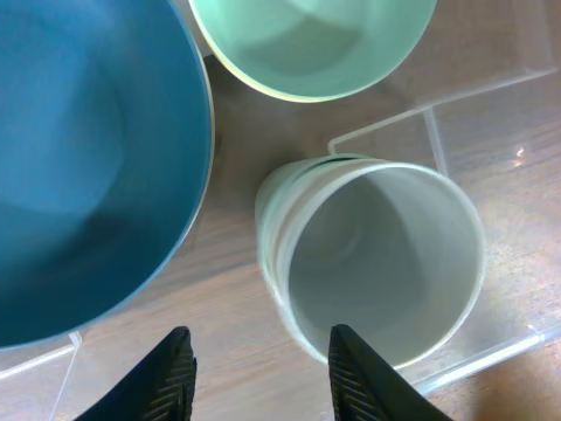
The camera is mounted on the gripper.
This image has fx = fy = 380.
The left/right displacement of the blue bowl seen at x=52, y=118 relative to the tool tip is 12 centimeters to the left.
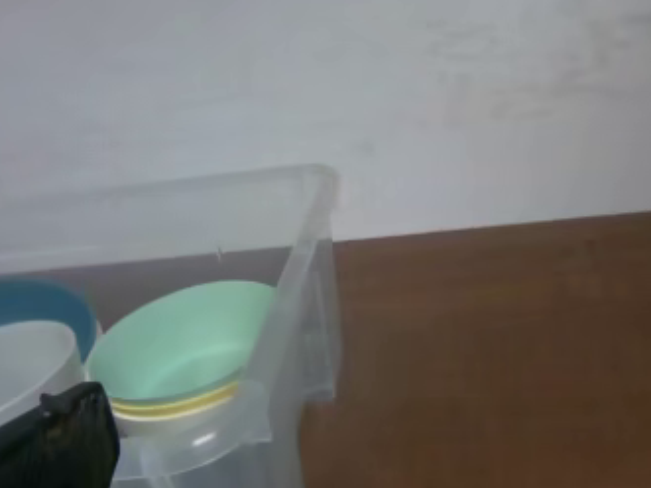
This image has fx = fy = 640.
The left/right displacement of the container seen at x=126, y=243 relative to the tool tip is 22 centimeters to the left.
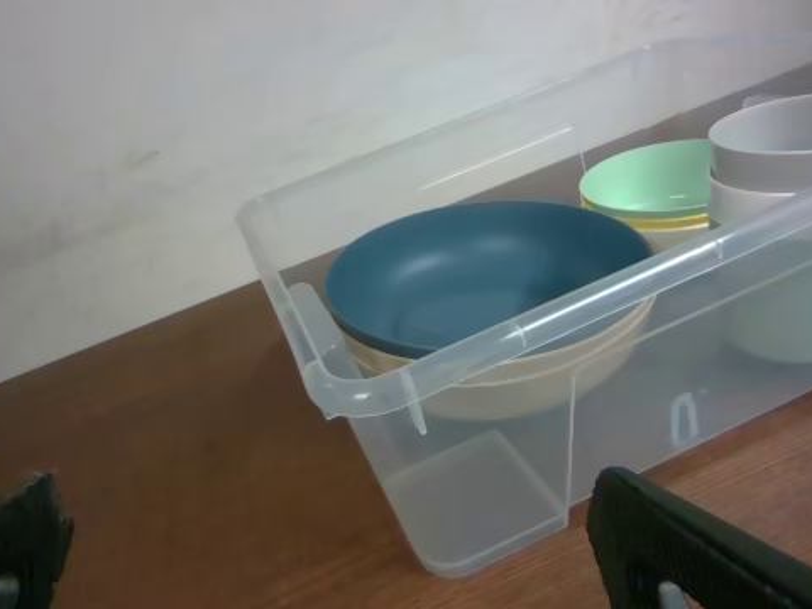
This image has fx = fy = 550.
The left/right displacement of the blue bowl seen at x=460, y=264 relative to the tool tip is 10 centimeters to the right.
